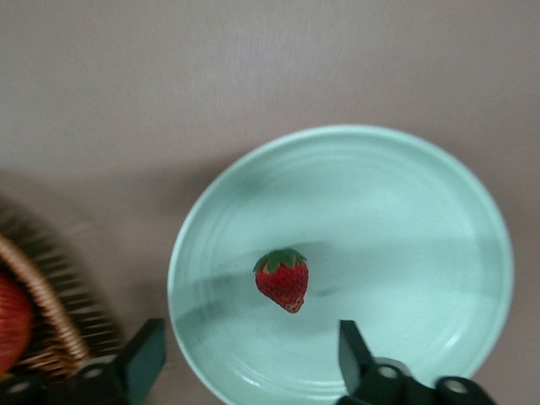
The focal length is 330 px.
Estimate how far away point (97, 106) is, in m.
0.184
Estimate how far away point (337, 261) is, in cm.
20.4
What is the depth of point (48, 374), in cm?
21.7
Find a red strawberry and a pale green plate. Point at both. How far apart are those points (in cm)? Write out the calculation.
Red strawberry: pixel (280, 272), depth ≈ 18.4 cm
Pale green plate: pixel (400, 234), depth ≈ 19.9 cm
Difference across the image ≈ 7.6 cm
Depth difference = 19.9 − 18.4 = 1.5 cm
Total distance = √(difference across the image² + depth difference²) = √(7.6² + 1.5²) = 7.7 cm
